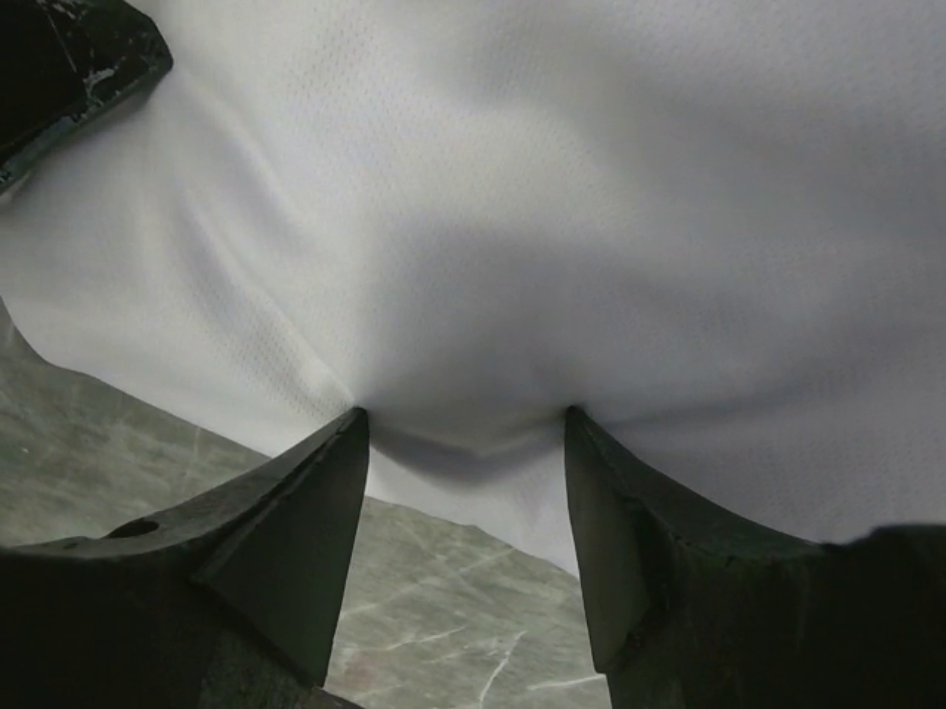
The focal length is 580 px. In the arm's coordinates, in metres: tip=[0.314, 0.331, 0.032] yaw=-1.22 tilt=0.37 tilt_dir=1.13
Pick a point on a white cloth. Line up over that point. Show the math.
White cloth: at (458, 217)
Spot straight below the gripper: (466, 418)
Gap right in the image ≈ 0.002 m
Gap up in the image ≈ 0.057 m
Image right, in the arm's axes = (cos(yaw), sin(yaw)) = (cos(-1.22), sin(-1.22)) = (0.344, -0.939)
Image up, in the arm's axes = (-sin(yaw), cos(yaw)) = (0.939, 0.344)
Move = gap right · image right + gap up · image up = 0.002 · (0.344, -0.939) + 0.057 · (0.939, 0.344) = (0.054, 0.018) m
Target = tip + move = (0.314, 0.331) + (0.054, 0.018) = (0.368, 0.349) m
Length of the move = √(0.054² + 0.018²) = 0.057 m
Lined up before the move (within 0.02 m)? 0.057 ≥ 0.02, so no
